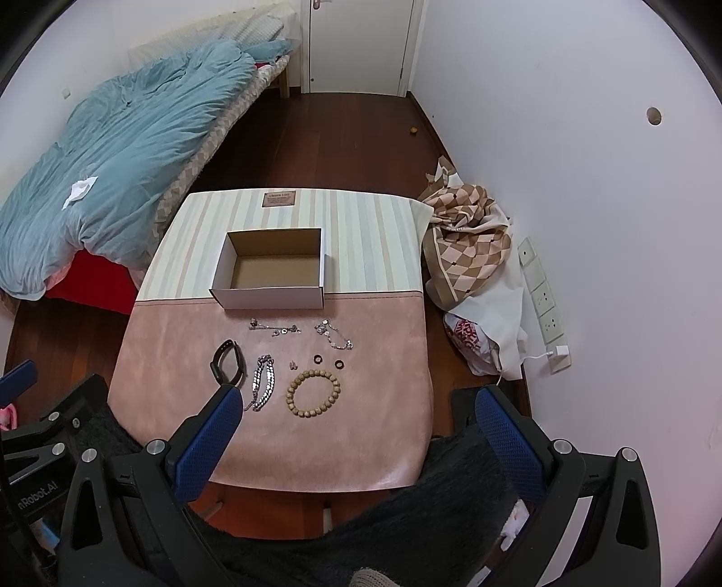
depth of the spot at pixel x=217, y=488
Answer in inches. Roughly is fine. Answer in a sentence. The spot at pixel x=217, y=488 is at a depth of 25 inches.
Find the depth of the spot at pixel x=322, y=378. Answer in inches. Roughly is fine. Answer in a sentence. The spot at pixel x=322, y=378 lies at roughly 16 inches from the camera.
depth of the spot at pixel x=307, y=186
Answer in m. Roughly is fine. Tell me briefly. The depth of the spot at pixel x=307, y=186 is 1.26 metres.
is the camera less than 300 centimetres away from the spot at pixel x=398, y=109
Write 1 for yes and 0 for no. 1
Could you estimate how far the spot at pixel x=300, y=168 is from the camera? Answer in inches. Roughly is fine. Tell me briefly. The depth of the spot at pixel x=300, y=168 is 52 inches.
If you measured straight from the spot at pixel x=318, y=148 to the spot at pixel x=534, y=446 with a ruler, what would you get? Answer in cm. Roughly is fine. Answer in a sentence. In the real scene, the spot at pixel x=318, y=148 and the spot at pixel x=534, y=446 are separated by 170 centimetres, point to point.
